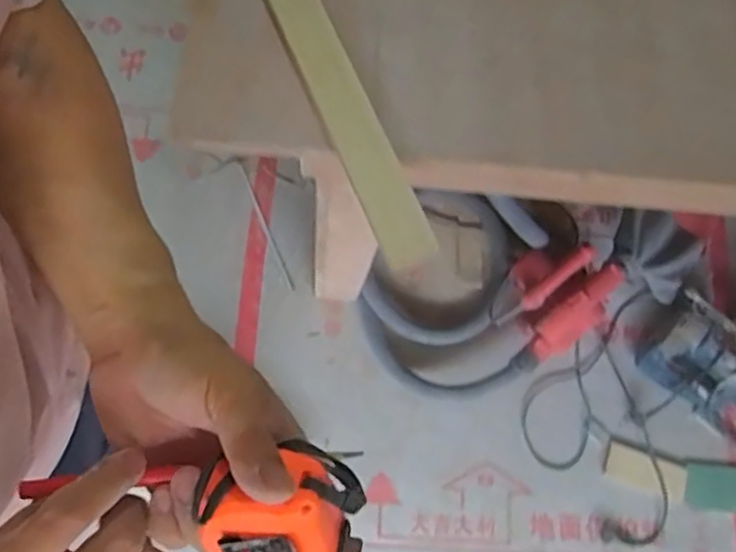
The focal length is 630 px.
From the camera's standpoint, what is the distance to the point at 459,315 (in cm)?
133.1

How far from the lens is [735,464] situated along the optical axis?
4.258 ft

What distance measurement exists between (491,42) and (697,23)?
0.728ft

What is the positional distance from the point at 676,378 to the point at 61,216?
131.2cm

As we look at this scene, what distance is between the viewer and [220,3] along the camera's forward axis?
27.02 inches

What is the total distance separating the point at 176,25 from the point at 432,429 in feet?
3.590

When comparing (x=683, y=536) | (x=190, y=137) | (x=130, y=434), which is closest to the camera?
(x=130, y=434)

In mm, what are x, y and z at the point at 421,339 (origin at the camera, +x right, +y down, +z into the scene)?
(111, 131, 1312)

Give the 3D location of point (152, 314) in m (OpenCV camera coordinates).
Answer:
(-0.109, 0.019, 0.316)

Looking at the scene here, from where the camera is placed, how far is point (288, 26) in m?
0.655

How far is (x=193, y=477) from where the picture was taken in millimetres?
305

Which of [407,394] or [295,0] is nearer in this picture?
[295,0]

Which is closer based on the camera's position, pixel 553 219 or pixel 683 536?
pixel 683 536

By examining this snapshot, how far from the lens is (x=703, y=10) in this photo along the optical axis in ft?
2.235

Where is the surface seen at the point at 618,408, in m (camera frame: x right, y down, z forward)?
(0.525, 0.278, 1.322)

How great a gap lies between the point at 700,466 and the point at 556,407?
1.009 ft

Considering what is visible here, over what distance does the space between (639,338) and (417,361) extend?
1.646 ft

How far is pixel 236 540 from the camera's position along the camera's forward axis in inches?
11.10

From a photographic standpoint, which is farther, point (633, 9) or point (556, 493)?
point (556, 493)

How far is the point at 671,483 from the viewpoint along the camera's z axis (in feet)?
4.180

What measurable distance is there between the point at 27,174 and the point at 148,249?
7.3 cm

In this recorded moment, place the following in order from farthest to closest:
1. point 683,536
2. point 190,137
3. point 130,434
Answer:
1. point 683,536
2. point 190,137
3. point 130,434

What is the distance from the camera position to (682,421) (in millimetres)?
1309
